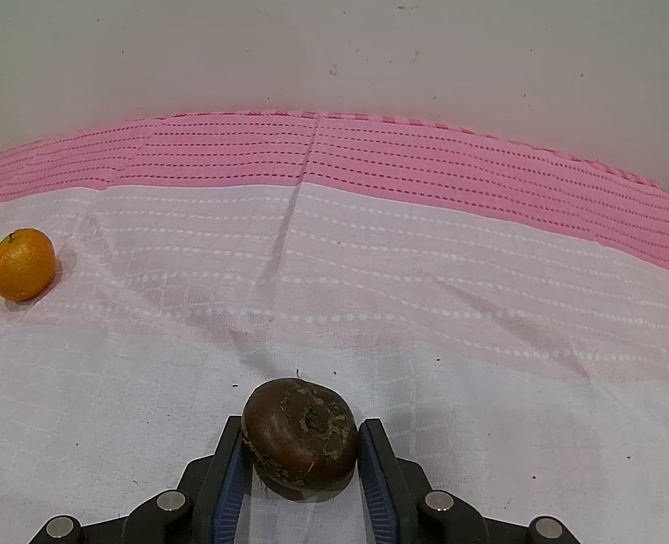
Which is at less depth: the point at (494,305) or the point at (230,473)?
the point at (230,473)
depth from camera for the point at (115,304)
6.1 in
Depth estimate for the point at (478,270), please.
7.5 in
